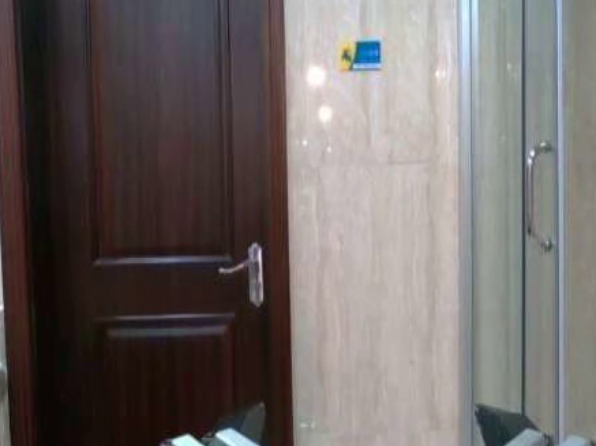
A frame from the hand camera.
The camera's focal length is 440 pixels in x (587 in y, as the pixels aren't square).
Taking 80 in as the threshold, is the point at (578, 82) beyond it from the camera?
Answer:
No
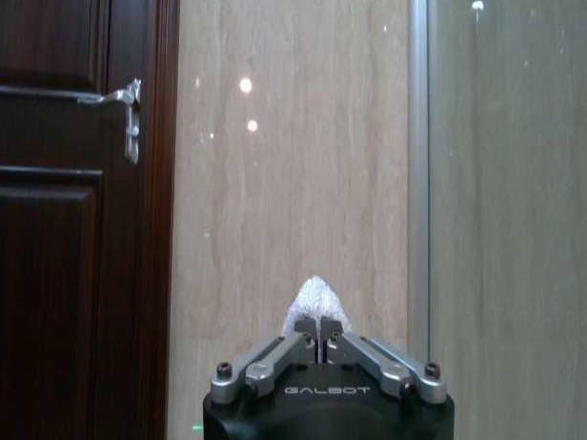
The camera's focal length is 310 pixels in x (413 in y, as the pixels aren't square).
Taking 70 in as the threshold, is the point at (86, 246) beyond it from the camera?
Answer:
No
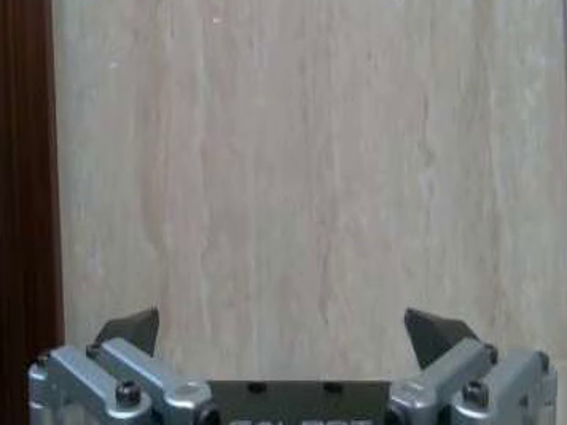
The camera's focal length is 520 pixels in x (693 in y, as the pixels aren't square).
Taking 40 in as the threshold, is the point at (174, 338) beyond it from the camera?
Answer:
No
